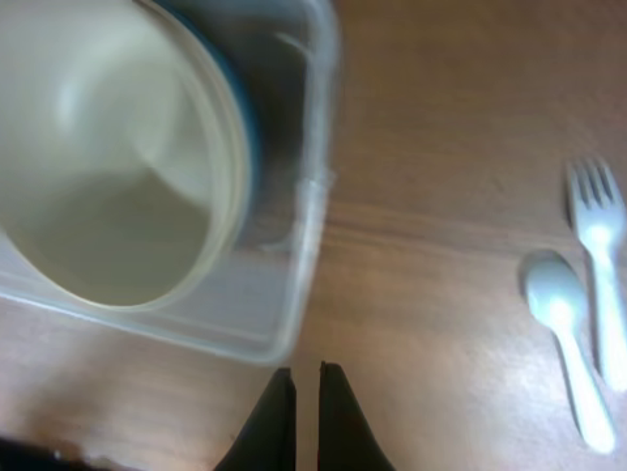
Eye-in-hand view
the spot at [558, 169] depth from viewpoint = 0.257 metres
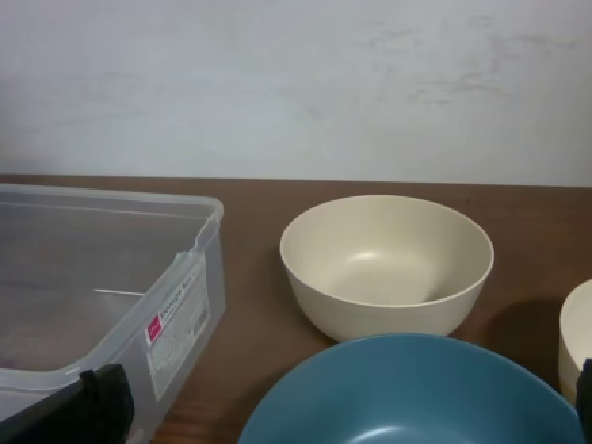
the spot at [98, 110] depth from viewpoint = 0.646 metres
